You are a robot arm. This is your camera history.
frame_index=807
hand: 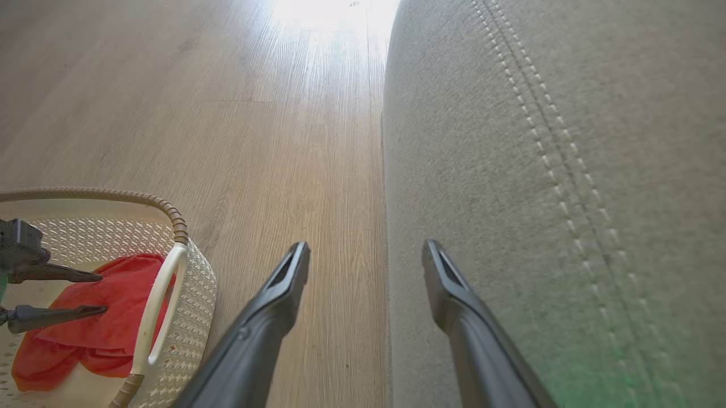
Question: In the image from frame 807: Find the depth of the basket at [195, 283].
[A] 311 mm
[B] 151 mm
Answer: [A] 311 mm

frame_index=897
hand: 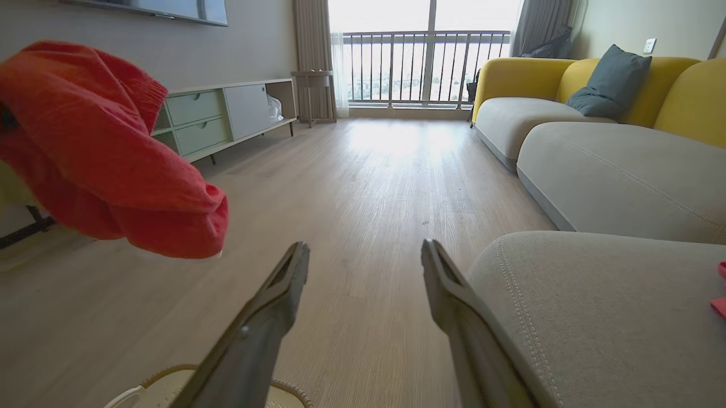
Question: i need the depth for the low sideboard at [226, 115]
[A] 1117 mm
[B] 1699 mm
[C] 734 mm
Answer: [B] 1699 mm

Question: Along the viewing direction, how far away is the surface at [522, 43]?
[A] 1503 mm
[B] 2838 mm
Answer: [B] 2838 mm

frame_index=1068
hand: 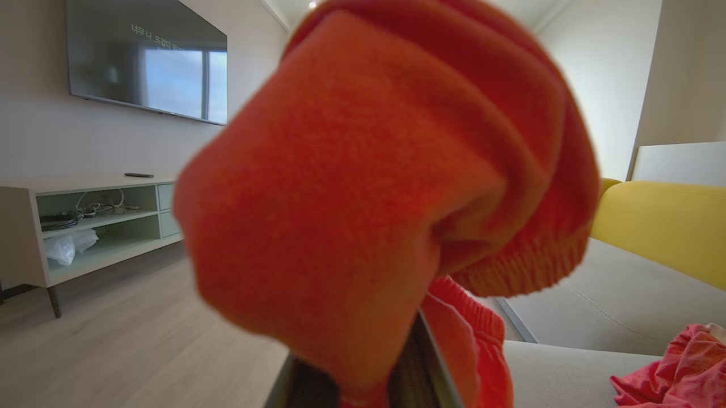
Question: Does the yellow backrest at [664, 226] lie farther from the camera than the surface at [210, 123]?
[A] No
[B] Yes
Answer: [A] No

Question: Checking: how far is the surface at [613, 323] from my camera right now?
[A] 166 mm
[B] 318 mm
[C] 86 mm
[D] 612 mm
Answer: [D] 612 mm

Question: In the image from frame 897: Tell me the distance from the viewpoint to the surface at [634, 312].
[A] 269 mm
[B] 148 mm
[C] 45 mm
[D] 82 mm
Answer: [A] 269 mm

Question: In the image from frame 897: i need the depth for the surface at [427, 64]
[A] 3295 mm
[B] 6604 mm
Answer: [A] 3295 mm

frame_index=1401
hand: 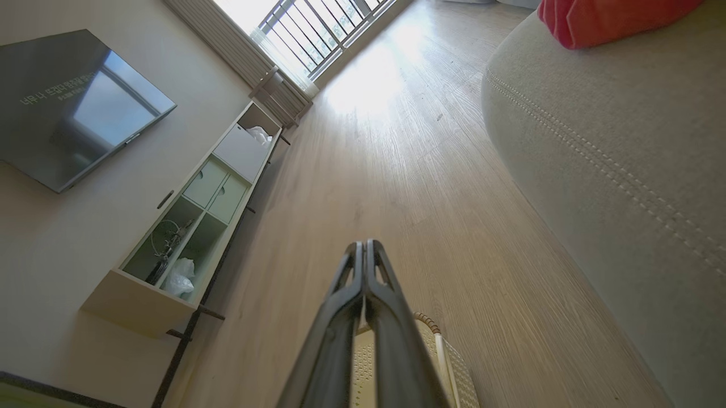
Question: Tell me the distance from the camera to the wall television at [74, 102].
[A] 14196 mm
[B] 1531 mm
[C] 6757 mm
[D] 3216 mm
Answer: [B] 1531 mm

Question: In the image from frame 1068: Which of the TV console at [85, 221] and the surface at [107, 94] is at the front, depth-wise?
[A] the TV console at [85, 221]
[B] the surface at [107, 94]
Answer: [A] the TV console at [85, 221]

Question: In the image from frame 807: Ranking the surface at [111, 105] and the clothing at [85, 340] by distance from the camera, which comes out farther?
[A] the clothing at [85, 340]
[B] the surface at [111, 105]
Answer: [B] the surface at [111, 105]

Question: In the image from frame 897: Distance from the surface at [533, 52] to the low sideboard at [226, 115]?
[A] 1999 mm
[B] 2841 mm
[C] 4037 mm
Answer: [B] 2841 mm

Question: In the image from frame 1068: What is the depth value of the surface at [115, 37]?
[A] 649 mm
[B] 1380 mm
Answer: [B] 1380 mm

